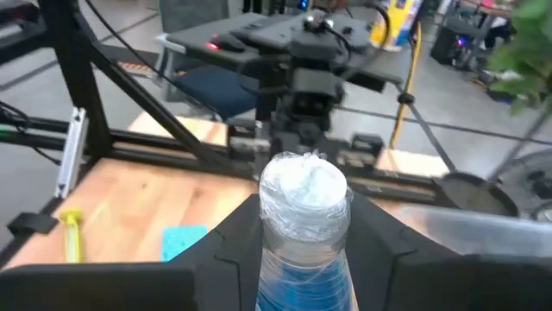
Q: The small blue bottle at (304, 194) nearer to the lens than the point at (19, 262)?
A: yes
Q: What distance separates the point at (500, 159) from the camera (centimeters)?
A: 237.1 centimeters
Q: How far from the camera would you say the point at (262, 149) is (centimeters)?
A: 33.0 centimeters
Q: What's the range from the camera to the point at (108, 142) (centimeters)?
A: 53.0 centimeters
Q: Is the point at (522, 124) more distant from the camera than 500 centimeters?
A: no
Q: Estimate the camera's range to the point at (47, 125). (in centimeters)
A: 56.4 centimeters
